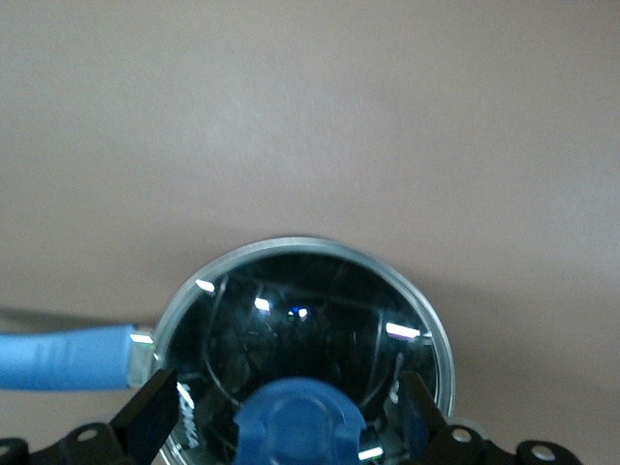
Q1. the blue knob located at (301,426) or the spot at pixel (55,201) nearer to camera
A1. blue knob located at (301,426)

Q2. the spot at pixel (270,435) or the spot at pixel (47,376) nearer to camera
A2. spot at pixel (270,435)

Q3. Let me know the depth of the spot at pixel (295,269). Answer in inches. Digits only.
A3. 9.9

